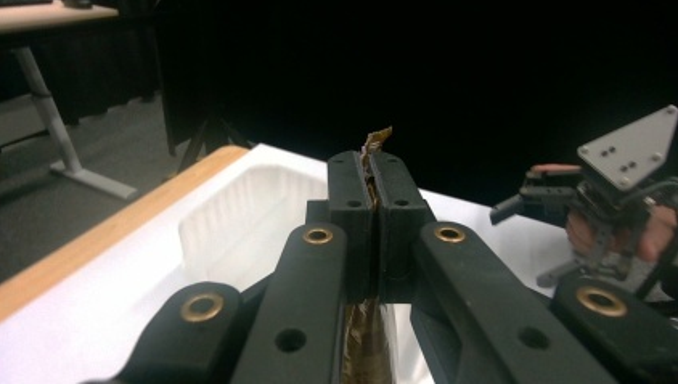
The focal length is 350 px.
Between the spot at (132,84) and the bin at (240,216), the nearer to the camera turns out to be the bin at (240,216).
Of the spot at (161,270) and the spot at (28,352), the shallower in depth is the spot at (28,352).
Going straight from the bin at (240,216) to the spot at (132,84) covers 95.7 in.
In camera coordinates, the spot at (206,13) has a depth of 49.3 in.
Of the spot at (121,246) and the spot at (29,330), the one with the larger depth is the spot at (121,246).
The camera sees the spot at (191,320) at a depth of 2.2 in.
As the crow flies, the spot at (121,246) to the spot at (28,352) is 5.0 in.
